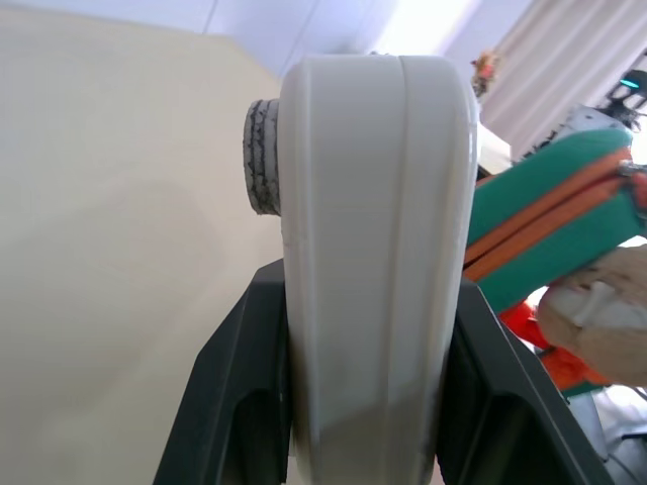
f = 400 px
[request] How far is point (393, 274) from where the picture was taken? Tell me briefly.
[reply] Roughly 6.1 centimetres from the viewpoint.
[request] what depth is point (297, 387) at
Tell me briefly.
[reply] 6.6 centimetres.
[request] Find the depth of point (361, 464). Tell me briefly.
[reply] Estimated at 7.0 centimetres.
[request] Range to point (421, 321)? Answer in a sentence.
[reply] I'd estimate 6.1 centimetres.
[request] Need depth of point (412, 68) from the camera. Tell me briefly.
[reply] Approximately 6.3 centimetres.
[request] Tell me the distance from the viewpoint to point (471, 341). Answer in a sentence.
[reply] The camera is 6.2 centimetres from point (471, 341).
[request] Would you say point (426, 76) sits under 20 centimetres away from the camera? Write 1 for yes and 0 for no.
[reply] 1
